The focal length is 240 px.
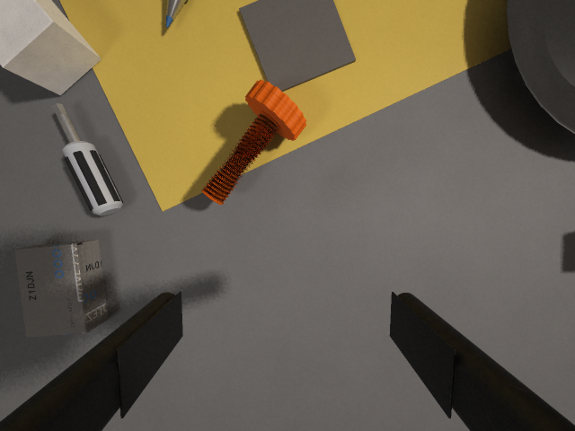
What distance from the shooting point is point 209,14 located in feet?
0.66

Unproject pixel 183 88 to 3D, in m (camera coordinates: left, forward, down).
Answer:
(0.089, 0.205, -0.109)

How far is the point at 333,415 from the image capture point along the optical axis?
8.63 inches

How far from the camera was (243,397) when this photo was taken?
0.22 m

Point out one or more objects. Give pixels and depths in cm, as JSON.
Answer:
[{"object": "screwdriver", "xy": [88, 169], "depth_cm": 18.8}, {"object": "tile", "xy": [296, 39], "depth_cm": 20.0}, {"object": "box", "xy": [42, 45], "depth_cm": 16.8}, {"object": "bolt", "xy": [258, 136], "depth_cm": 17.6}]

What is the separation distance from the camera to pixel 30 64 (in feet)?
0.56

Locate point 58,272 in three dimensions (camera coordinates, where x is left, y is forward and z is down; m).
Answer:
(0.181, 0.189, 0.045)

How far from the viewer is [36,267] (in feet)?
0.62

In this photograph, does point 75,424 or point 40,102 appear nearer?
point 75,424

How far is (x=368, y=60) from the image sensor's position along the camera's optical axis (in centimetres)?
20.4

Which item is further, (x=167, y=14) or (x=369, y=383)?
(x=369, y=383)

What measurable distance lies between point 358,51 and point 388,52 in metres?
0.03

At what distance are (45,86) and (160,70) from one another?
8.8cm

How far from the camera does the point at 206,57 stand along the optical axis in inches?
8.02

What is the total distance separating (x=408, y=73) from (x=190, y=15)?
0.19m

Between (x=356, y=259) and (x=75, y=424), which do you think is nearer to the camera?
(x=75, y=424)

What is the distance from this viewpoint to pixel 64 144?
0.682ft

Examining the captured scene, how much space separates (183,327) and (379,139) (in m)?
0.24
